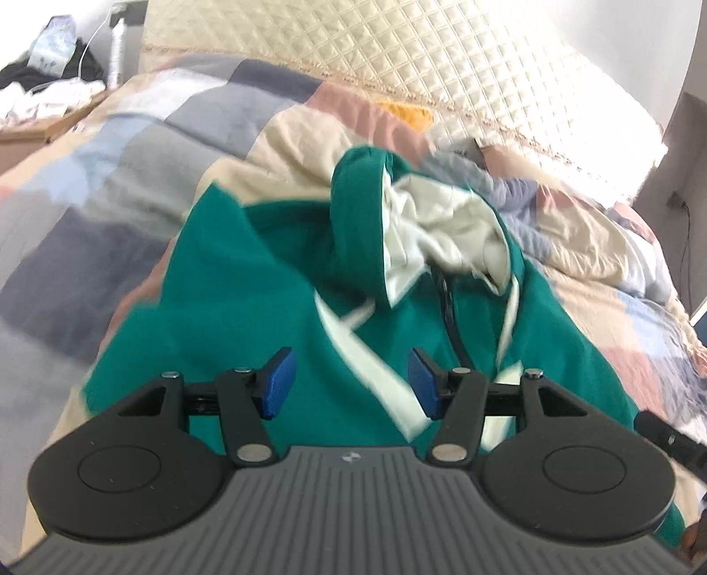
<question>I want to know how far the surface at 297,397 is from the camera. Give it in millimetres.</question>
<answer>217</answer>
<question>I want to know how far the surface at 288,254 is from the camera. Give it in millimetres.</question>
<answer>344</answer>
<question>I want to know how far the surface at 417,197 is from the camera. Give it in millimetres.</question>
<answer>396</answer>
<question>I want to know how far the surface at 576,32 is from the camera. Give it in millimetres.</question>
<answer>680</answer>
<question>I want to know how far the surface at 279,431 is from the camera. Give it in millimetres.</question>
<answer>194</answer>
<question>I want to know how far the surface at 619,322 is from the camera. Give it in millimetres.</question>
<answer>502</answer>
